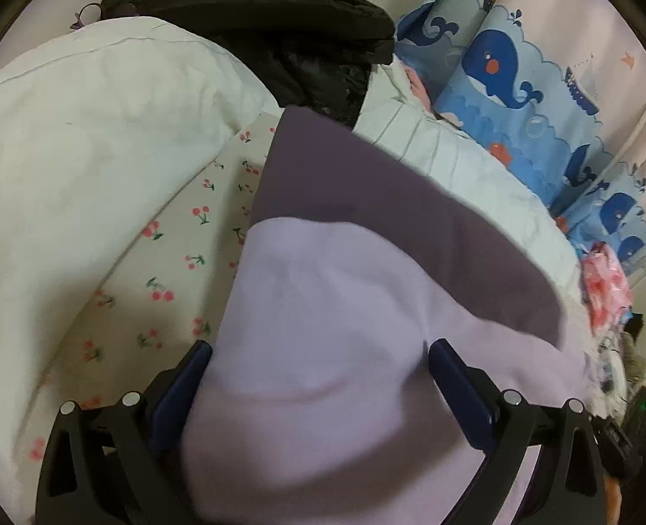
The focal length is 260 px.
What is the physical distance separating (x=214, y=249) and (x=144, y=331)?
75 mm

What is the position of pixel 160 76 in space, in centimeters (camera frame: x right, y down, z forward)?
(-13.4, -15.8, 15.1)

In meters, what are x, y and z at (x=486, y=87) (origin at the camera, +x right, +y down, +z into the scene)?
(0.512, -0.555, 0.582)

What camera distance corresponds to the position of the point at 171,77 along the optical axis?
6.31 inches

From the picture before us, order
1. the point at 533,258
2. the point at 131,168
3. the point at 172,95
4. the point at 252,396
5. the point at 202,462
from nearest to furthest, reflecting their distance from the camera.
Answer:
the point at 202,462, the point at 252,396, the point at 131,168, the point at 172,95, the point at 533,258

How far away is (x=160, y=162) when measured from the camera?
15.0cm

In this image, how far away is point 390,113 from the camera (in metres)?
0.521

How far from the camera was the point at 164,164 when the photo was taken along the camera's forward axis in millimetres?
154

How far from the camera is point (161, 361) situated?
11.4cm

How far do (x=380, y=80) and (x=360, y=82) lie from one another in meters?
0.124

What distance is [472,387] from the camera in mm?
75

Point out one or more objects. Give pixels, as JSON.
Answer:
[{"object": "white duvet", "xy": [84, 133]}, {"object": "darker purple panel", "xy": [383, 206]}]

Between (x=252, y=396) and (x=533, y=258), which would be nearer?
(x=252, y=396)

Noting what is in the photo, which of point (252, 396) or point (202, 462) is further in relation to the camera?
point (252, 396)

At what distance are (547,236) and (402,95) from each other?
56.4 centimetres

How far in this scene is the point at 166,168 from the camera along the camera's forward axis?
0.155 m

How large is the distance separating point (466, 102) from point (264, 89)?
2.224 ft

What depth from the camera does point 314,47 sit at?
1.101 ft
